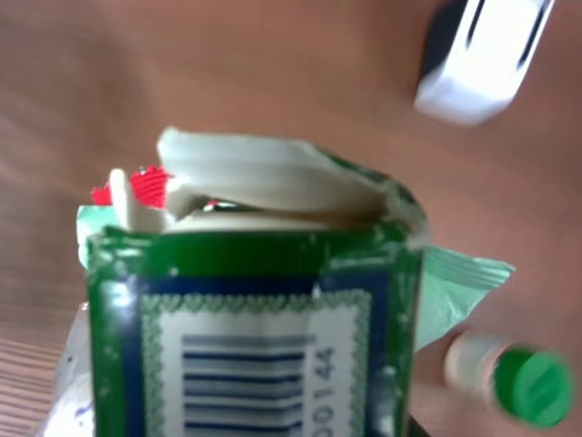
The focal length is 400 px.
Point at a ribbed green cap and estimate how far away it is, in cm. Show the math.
Pixel: (534, 384)
Opposite edges: (495, 385), (572, 392)
Apparent size = √((572 - 495)² + (392 - 385)²) = 77 px
Actual size ≈ 7.1 cm
Distance from the camera = focal length · actual size / apparent size = 400 · 7.1 / 77 = 36.9 cm
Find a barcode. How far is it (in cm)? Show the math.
Pixel: (243, 370)
Opposite edges: (183, 385), (303, 385)
Apparent size = 303 - 183 = 120 px
Actual size ≈ 1.7 cm
Distance from the camera = focal length · actual size / apparent size = 400 · 1.7 / 120 = 5.7 cm
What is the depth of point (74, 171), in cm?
33.8
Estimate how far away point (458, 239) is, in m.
0.431
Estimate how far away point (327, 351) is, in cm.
5.6
